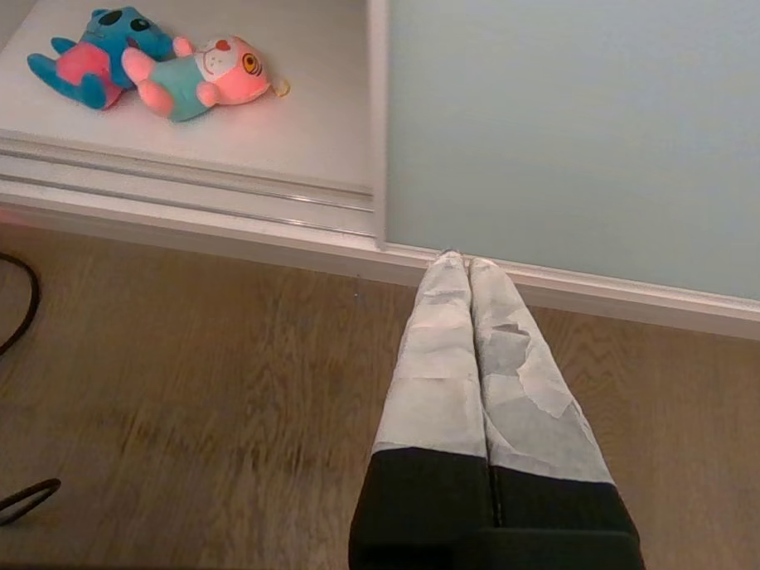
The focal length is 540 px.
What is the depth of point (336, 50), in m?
0.856
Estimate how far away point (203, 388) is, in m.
0.693
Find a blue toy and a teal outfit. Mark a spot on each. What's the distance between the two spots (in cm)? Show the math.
Blue toy: pixel (86, 75), depth ≈ 72.9 cm
Teal outfit: pixel (175, 73), depth ≈ 73.0 cm
Difference in the image plane ≈ 12.2 cm
Depth difference = 73.0 − 72.9 = 0.1 cm
Straight-line distance = √(difference in the image plane² + depth difference²) = √(12.2² + 0.1²) = 12.2 cm
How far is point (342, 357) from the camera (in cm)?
72.4
